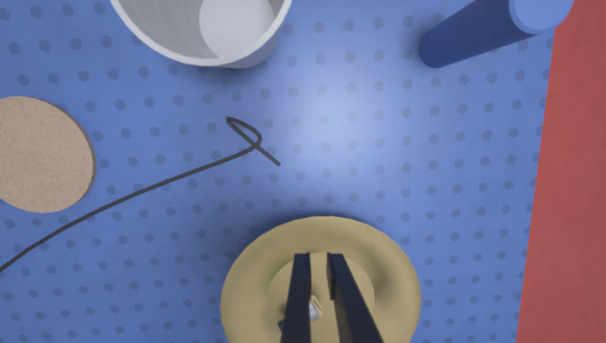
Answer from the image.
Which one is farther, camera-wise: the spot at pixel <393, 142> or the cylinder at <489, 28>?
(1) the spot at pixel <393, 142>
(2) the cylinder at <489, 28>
1
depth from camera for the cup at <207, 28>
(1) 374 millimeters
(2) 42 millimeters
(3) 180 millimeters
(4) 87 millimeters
3
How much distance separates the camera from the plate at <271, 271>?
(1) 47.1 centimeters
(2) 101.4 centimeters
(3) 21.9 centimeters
3
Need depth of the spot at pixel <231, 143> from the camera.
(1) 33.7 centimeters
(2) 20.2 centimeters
2
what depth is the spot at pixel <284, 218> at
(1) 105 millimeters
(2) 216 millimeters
2
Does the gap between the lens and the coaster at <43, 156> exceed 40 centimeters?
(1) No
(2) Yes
1
